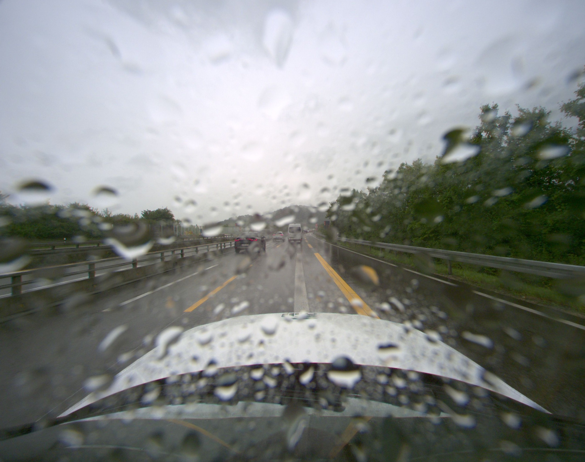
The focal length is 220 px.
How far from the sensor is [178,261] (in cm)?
970

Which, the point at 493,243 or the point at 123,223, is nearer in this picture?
the point at 493,243

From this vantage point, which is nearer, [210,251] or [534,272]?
[534,272]

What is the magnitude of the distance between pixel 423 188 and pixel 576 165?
31.4ft

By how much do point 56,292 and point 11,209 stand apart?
140 ft

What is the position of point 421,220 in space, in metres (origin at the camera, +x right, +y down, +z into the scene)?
(9.50, -0.71, 16.65)

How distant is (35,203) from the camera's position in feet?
107

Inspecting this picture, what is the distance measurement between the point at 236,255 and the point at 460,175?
14.2m

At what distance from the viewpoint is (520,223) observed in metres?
8.22

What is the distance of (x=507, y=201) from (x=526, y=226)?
1.80 meters

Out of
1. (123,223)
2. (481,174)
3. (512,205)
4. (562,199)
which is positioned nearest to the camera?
(562,199)

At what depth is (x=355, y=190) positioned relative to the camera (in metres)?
43.9

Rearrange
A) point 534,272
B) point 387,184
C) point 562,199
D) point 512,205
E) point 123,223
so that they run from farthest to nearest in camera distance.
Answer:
point 123,223 → point 387,184 → point 512,205 → point 562,199 → point 534,272

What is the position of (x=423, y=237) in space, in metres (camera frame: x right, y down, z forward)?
(8.73, 0.52, 15.09)

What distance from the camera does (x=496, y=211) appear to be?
32.2 ft

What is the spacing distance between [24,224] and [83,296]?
141 ft

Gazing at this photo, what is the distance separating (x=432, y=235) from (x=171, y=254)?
1468cm

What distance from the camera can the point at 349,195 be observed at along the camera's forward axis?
43.7m

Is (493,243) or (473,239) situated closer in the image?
(493,243)

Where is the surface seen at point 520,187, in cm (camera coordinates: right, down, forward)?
(959, -179, 938)

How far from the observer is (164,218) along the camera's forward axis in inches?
2441

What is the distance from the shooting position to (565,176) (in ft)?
23.7

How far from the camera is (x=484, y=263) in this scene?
6132mm
